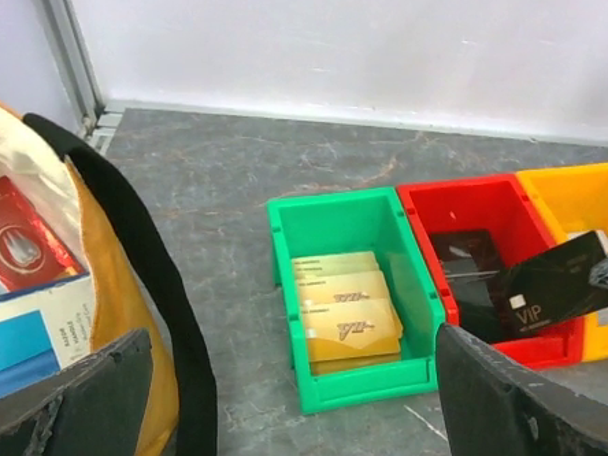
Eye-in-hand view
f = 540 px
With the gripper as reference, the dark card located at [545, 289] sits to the right.
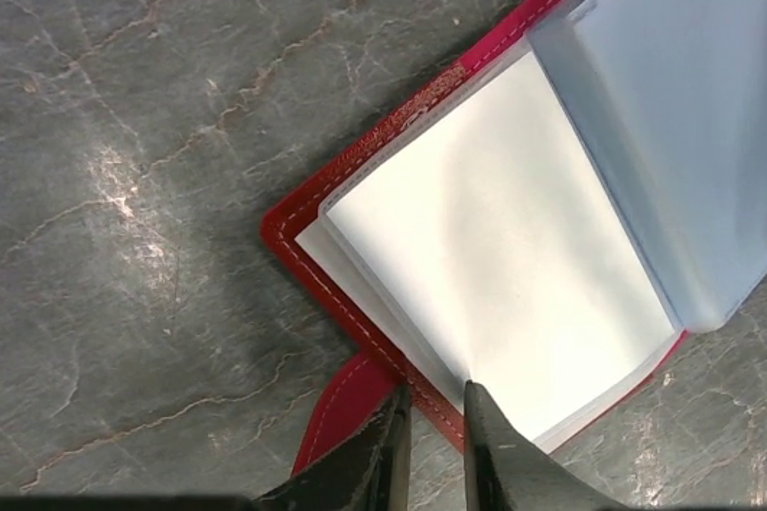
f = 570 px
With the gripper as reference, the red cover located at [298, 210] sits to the left.
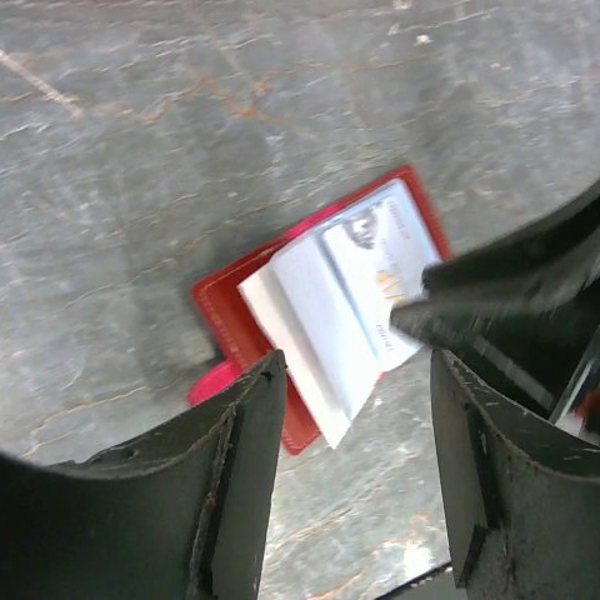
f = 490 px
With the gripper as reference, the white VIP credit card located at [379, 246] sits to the right.
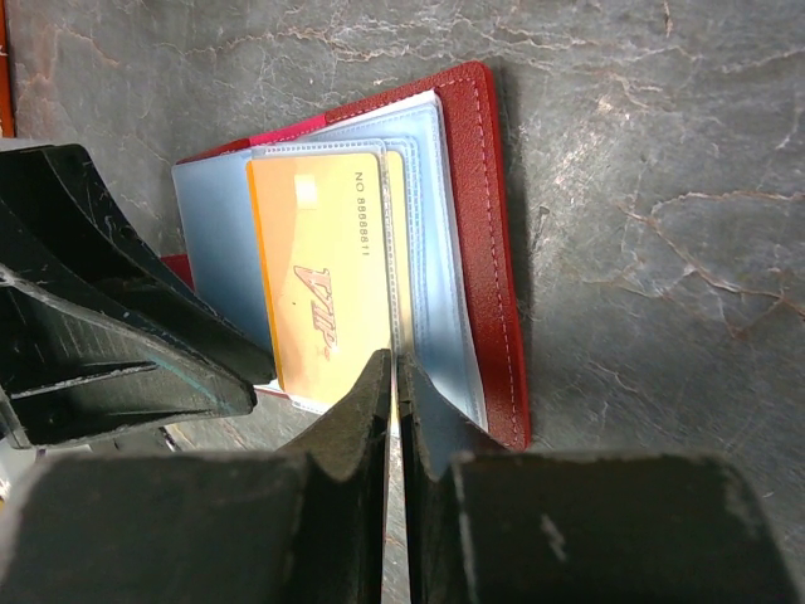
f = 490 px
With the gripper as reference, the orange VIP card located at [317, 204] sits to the left.
